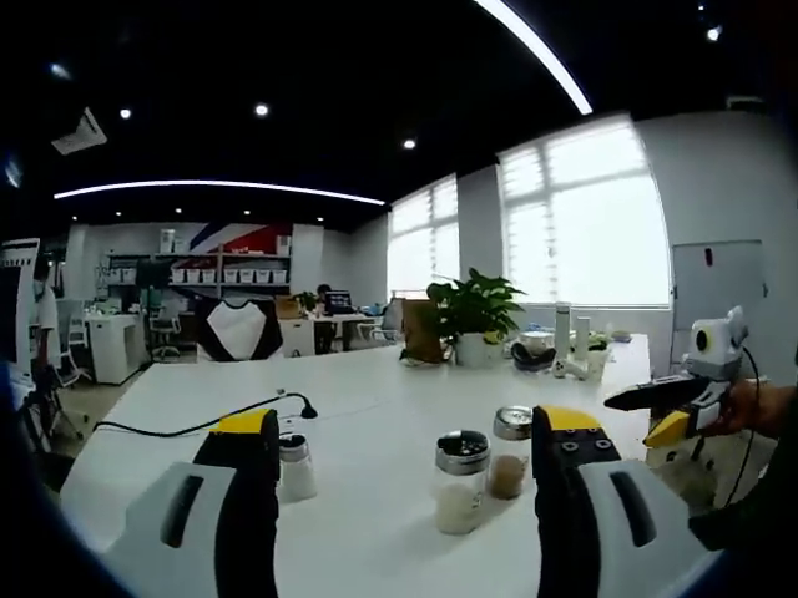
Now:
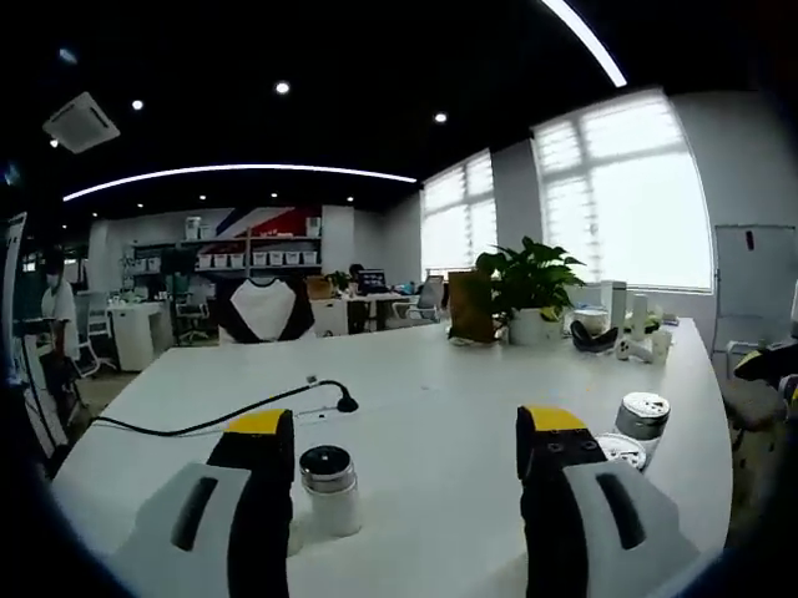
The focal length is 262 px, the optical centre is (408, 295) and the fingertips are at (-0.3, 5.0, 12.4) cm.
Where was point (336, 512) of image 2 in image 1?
[298, 480]
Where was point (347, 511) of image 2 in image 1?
[305, 481]
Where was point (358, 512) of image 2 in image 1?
[314, 483]
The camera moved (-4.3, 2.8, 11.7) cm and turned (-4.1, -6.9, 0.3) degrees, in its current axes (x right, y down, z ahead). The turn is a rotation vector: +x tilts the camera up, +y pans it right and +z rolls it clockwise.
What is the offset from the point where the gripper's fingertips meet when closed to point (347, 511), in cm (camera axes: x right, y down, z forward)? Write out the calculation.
Match in image 1: (305, 481)
Lens distortion: large, but it has little effect on this depth
Corrected for the turn = (305, 481) rotated by (4.1, 6.9, -0.3) degrees = (344, 448)
Disparity in y = 448 - 511 = -63 px
Pixels from centre = 448 - 295 = 153 px
Depth = (focal length * move down - pixels from centre * move ahead) / disparity = (262 * 2.8 - 153 * 11.7) / (-63) = (733.6 - 1790.1) / (-63) = -1056.5 / (-63) = 16.8 cm
Right of the camera ≈ -5.4 cm
Down from the camera ≈ 19.0 cm
From the fingertips = (right, down, depth) - fingertips = (-5.4, 19.0, 16.8) - (-0.3, 5.0, 12.4) = (-5.1, 14.0, 4.4) cm
Would the fingertips close on that exact spot? no
